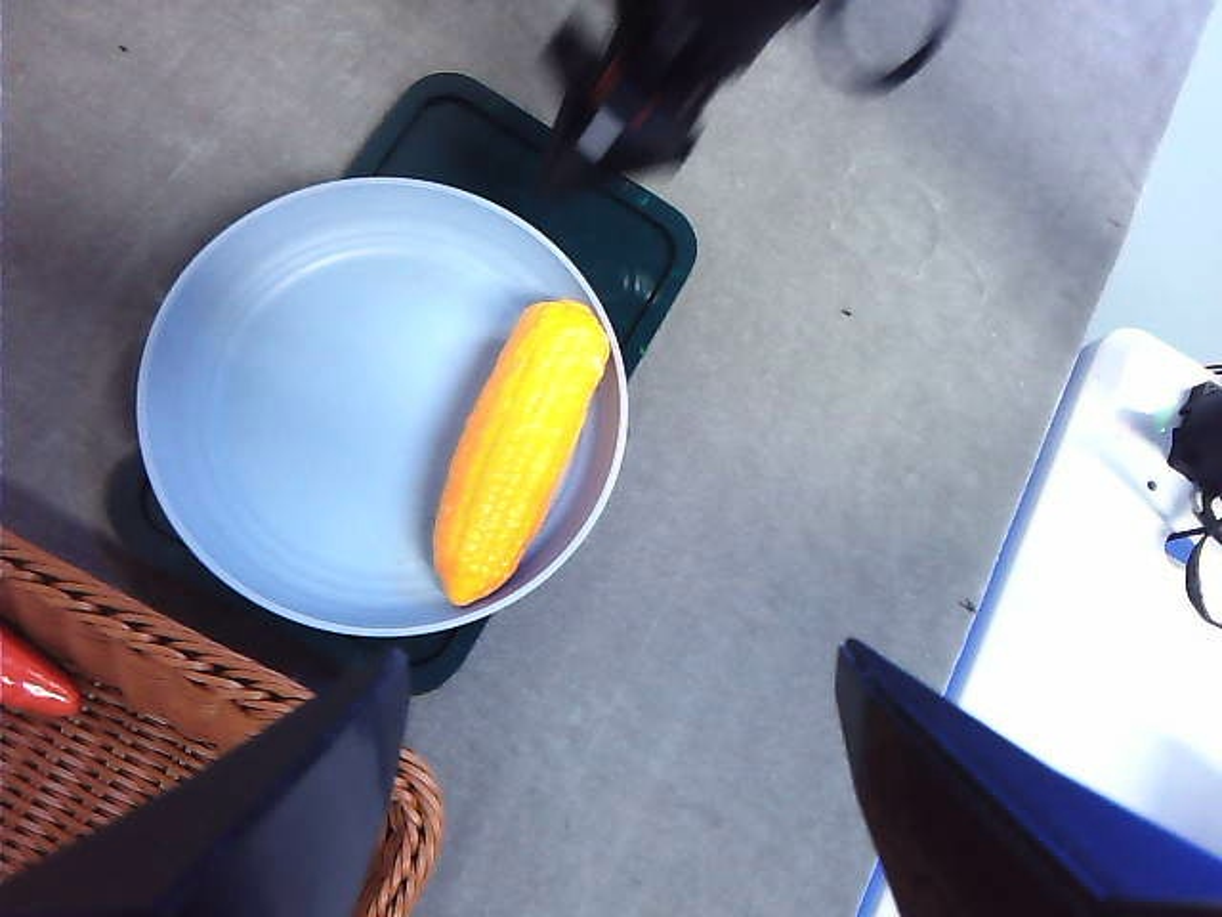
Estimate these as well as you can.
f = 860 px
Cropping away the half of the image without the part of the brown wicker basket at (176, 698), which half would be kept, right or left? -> left
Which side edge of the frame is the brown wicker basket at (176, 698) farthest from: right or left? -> right
